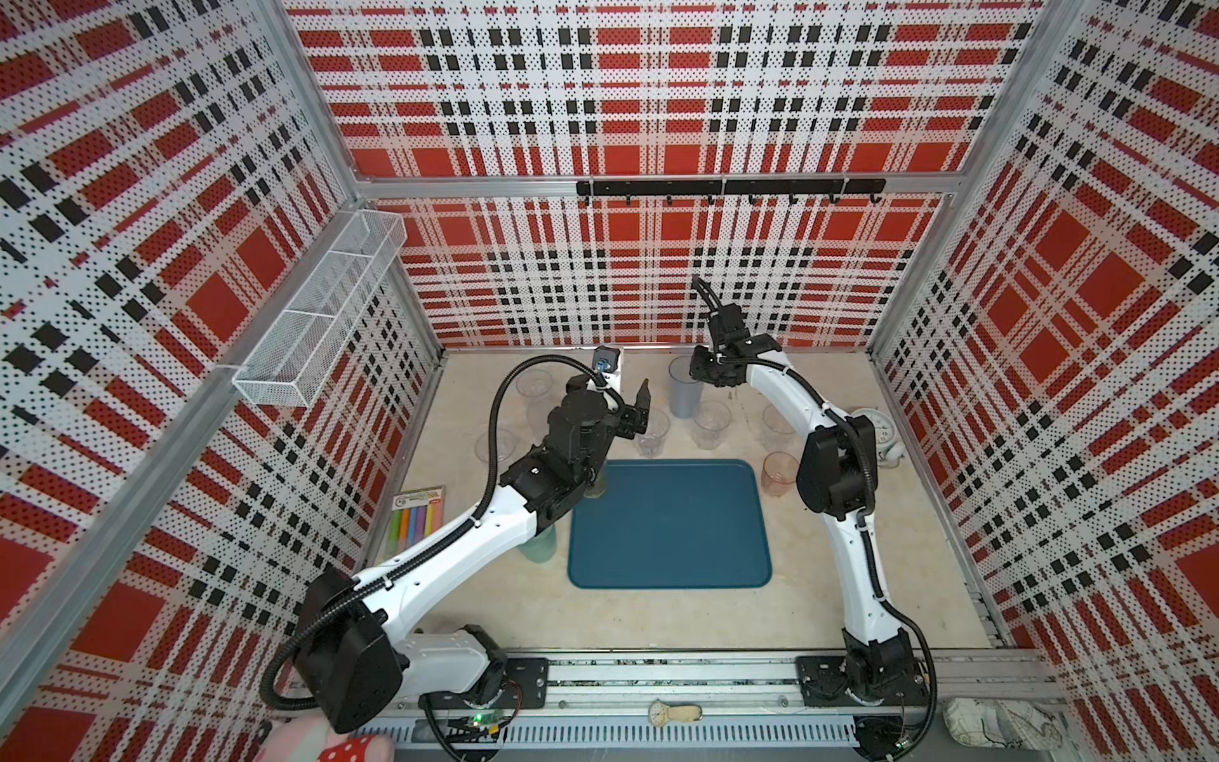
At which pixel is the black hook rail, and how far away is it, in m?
(832, 187), 0.903 m
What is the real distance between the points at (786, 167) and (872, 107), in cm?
16.4
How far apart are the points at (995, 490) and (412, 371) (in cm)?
129.8
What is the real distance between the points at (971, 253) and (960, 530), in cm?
56.4
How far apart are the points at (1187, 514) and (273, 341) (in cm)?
122.5
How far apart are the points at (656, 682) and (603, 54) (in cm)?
102.8
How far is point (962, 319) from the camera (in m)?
0.952
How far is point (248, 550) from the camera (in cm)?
67.7
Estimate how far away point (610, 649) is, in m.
0.794
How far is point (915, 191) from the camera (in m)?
0.942
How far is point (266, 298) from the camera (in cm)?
71.2
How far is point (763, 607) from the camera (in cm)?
83.1
